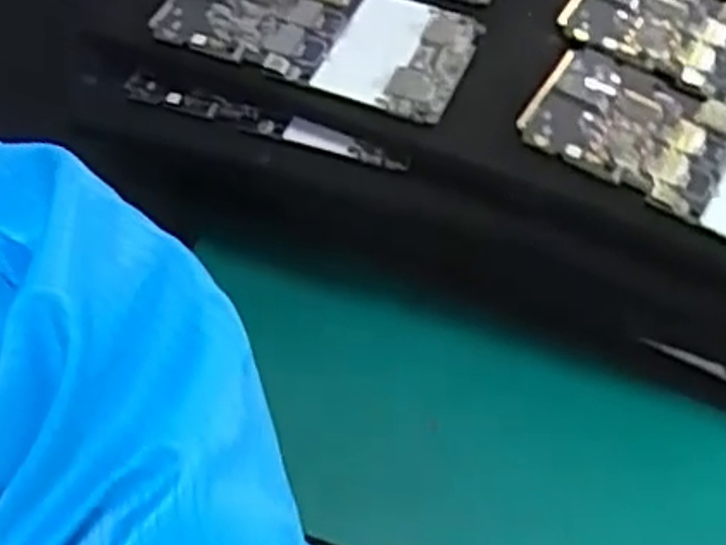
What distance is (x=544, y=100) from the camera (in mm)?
405

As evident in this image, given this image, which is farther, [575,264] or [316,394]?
[316,394]

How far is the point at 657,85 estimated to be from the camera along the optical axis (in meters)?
0.417

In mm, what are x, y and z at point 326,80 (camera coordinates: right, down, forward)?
(-14, -77, 403)

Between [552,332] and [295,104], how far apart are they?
0.144 meters

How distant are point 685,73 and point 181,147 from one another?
0.697 ft

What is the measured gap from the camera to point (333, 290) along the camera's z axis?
17.62 inches

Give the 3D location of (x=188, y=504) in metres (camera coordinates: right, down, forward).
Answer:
(-0.047, 0.062, 0.272)

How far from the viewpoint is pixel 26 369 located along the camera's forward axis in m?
0.273

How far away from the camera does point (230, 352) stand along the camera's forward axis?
305mm

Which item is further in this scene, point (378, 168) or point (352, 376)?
point (352, 376)

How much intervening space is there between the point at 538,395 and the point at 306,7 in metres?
0.194

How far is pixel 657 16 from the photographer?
44.4 centimetres

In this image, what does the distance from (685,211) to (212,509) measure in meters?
0.209

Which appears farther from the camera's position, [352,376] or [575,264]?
[352,376]

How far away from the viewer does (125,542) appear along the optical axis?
274 mm

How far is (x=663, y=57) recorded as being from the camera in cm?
43.0

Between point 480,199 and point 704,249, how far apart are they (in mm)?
85

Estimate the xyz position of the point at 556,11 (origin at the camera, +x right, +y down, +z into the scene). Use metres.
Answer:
(0.084, -0.113, 0.437)

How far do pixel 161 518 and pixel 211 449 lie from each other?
0.073 ft

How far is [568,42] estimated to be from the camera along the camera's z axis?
0.431 m
